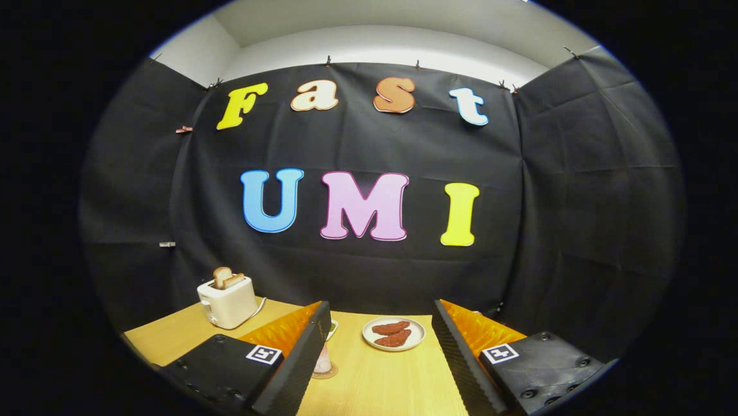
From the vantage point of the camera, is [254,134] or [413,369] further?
[254,134]

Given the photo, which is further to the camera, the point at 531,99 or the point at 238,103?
the point at 238,103

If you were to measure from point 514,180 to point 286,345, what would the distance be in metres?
1.05

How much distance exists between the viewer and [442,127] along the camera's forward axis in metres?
0.83

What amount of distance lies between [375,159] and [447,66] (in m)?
0.81

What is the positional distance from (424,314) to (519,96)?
140.6 centimetres

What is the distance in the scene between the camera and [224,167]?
875 millimetres

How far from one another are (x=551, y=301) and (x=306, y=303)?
3.511ft

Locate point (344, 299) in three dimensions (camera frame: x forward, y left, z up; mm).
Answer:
(817, 111, -445)

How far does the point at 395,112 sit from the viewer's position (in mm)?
844

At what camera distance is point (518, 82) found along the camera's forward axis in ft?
2.61

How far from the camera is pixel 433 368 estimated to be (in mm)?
361

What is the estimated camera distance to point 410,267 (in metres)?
0.81

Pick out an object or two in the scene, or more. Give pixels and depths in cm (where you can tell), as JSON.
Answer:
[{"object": "square marker tag", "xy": [264, 354], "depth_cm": 6.1}, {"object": "white toaster", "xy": [227, 302], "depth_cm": 49.3}, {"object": "wooden table", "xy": [380, 389]}, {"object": "white plate", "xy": [394, 345], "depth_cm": 47.0}, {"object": "pale pinkish vessel", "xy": [322, 360]}]

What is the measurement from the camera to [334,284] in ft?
2.69

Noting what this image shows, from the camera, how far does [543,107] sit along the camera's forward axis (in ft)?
2.08

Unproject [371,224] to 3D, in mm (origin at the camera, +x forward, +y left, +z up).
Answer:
(826, -10, -74)

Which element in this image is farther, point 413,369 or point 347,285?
point 347,285
